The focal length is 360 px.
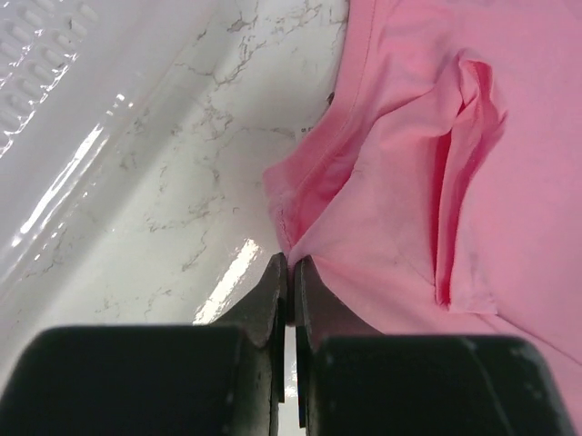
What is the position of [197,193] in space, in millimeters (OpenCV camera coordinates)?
(-60, -16, 216)

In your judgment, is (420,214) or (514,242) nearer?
(420,214)

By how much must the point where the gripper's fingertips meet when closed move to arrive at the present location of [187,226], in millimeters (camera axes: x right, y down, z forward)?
(-65, -14, 69)

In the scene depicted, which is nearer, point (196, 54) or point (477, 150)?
point (196, 54)

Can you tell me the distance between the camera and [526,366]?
0.031 meters

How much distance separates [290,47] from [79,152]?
0.444 feet

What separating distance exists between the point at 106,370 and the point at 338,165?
20.4 centimetres

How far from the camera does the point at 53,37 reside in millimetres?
177

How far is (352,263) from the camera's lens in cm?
22.3

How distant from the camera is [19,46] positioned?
173 millimetres

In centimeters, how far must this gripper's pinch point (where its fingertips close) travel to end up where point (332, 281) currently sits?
8.0

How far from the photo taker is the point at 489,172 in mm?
263

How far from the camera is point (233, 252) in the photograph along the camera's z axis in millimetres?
231

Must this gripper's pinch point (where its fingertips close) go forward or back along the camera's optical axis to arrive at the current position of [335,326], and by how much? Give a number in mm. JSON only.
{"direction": "back", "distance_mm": 72}

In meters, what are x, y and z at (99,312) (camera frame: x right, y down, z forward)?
(-0.117, 0.056, 0.211)

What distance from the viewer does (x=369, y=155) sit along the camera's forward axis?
0.224 meters

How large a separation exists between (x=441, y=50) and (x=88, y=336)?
0.876ft

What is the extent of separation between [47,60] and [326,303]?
18.9cm

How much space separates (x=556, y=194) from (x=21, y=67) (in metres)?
0.372

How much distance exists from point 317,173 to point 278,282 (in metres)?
0.123

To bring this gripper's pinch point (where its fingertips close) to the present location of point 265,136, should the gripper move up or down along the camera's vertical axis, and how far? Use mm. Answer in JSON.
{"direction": "up", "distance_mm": 70}

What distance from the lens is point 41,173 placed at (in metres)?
0.187

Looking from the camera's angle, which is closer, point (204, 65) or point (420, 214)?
point (204, 65)

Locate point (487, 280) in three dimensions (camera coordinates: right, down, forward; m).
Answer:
(0.152, 0.048, 0.280)

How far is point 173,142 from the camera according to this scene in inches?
8.09

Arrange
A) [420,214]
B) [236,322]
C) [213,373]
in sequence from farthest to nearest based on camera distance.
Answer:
[420,214]
[236,322]
[213,373]

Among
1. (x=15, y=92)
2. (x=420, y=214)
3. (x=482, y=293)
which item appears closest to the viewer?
(x=15, y=92)
